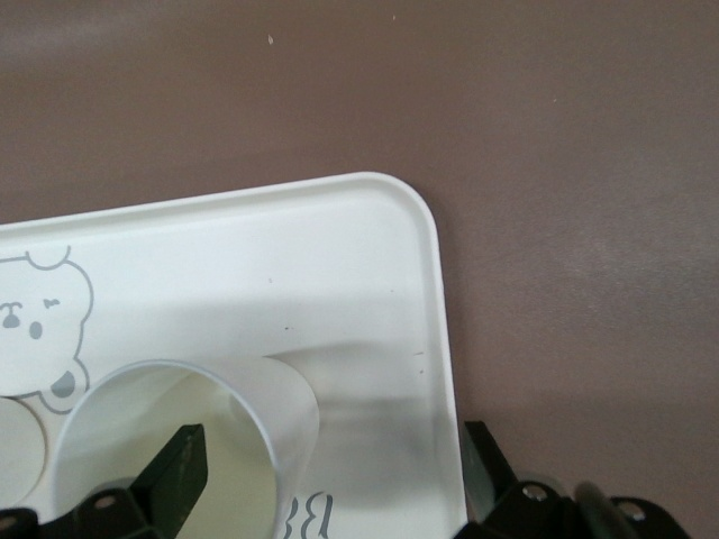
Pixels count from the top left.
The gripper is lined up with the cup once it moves 2.4 cm to the left and 2.0 cm up.
